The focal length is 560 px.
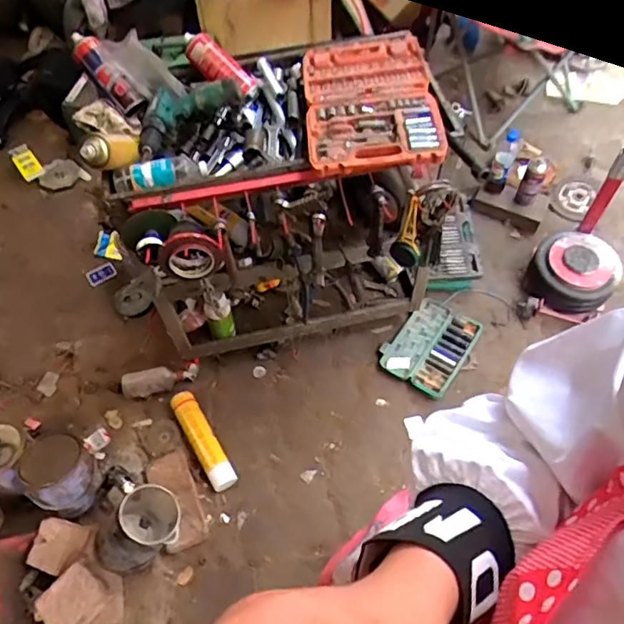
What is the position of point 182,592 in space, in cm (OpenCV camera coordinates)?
(-31.0, 67.2, 134.9)

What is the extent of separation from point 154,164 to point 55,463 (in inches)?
30.23

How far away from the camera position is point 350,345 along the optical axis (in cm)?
161.6

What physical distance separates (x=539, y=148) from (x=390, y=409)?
0.992 meters

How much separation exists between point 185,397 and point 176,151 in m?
0.703

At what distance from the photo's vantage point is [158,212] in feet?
3.304

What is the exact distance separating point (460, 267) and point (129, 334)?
1.008 meters

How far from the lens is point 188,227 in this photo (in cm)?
100.5

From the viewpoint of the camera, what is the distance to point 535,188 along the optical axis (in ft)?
5.711

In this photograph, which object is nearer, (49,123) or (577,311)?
(577,311)

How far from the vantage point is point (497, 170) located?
1723 millimetres

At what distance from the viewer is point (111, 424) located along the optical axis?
1.563m

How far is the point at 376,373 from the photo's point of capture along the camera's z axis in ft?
5.218

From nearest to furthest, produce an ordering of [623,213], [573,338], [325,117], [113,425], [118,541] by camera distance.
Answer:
[573,338]
[325,117]
[118,541]
[113,425]
[623,213]

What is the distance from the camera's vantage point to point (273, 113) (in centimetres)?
112.2

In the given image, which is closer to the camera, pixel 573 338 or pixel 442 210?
pixel 573 338

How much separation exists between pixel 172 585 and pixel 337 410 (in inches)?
23.51

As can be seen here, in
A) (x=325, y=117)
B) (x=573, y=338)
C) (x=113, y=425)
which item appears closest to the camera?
(x=573, y=338)

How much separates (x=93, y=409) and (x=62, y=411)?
8.8 centimetres

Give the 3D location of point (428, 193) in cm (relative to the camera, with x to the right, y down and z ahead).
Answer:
(21.2, -21.7, 102.8)

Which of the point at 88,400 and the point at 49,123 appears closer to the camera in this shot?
the point at 88,400

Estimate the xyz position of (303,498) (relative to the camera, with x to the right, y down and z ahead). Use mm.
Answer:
(-21, 488, 1474)

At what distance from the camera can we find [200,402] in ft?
5.115
